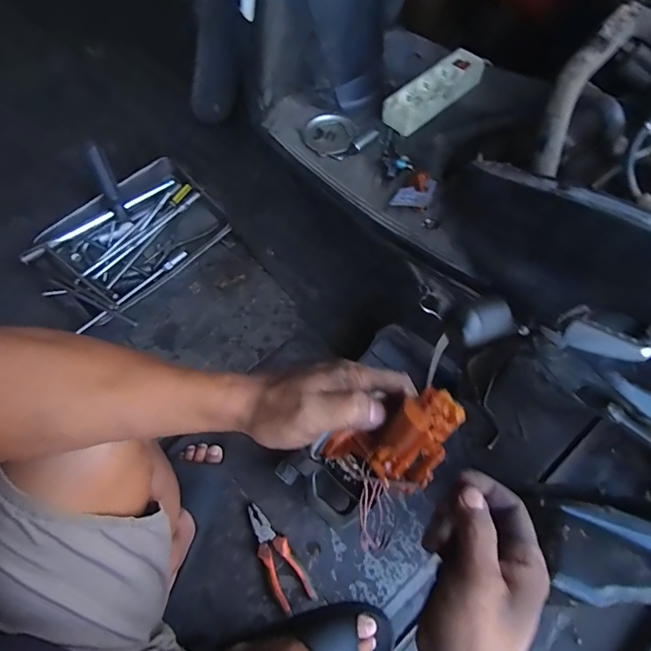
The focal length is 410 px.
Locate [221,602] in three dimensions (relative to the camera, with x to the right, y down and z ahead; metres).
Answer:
(-0.164, 0.439, 0.657)

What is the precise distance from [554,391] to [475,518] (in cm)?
58.0

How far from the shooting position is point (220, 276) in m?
0.854

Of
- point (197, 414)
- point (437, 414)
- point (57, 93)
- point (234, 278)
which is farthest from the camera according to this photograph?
point (57, 93)

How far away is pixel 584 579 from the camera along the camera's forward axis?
0.502 meters

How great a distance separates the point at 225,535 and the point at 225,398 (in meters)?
0.499

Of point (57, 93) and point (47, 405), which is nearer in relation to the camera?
point (47, 405)

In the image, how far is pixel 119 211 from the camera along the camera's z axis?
841 mm

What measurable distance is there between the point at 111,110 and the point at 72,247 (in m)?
0.421

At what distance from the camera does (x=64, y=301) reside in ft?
2.557

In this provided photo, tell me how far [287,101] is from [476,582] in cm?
72.0

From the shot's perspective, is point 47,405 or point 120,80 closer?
point 47,405

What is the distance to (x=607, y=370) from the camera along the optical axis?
46.5 cm

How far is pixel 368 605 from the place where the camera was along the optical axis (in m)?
0.655

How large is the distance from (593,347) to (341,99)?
1.770ft

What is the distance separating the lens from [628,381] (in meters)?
0.458

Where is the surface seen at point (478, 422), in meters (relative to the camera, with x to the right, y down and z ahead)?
(0.274, 0.175, 0.745)

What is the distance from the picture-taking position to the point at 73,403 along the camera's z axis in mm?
284

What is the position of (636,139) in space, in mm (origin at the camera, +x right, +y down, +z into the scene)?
(300, -179, 399)

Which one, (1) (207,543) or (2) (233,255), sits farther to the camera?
(2) (233,255)

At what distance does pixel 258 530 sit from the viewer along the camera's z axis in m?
0.682

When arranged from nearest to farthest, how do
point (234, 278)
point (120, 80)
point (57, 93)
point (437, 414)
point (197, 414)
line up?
1. point (437, 414)
2. point (197, 414)
3. point (234, 278)
4. point (57, 93)
5. point (120, 80)

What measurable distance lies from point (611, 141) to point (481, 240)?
157mm
